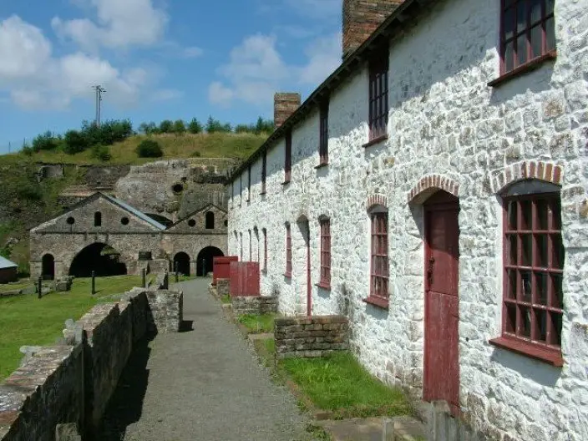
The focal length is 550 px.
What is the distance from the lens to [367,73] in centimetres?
975

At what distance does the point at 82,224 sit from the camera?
40188 mm

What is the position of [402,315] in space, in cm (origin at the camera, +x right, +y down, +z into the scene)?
(160, 140, 816)

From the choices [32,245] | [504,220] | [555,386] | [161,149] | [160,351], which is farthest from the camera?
[161,149]

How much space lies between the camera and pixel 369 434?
682 centimetres

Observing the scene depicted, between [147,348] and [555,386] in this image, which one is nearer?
[555,386]

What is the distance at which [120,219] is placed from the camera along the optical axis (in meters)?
40.6

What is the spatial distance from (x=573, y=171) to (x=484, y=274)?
5.61 feet

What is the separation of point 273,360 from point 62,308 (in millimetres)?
13584

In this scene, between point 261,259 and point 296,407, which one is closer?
point 296,407

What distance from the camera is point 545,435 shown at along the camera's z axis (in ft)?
16.4

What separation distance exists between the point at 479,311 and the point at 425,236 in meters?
1.96

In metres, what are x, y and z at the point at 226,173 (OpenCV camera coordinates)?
(-6.64, -4.66, 54.47)

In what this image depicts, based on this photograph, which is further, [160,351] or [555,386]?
[160,351]

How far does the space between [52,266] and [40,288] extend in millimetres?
14656

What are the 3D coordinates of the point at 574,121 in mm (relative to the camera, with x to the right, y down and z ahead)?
(2385, -842, 4695)

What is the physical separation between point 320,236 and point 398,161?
15.5ft

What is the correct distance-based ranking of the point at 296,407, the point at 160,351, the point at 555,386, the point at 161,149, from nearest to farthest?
the point at 555,386, the point at 296,407, the point at 160,351, the point at 161,149

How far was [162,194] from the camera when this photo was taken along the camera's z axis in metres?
56.0

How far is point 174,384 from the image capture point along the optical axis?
31.5 feet

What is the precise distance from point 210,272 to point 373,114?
31987 millimetres

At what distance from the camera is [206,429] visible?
7336 millimetres

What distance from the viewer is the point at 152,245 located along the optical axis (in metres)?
39.8
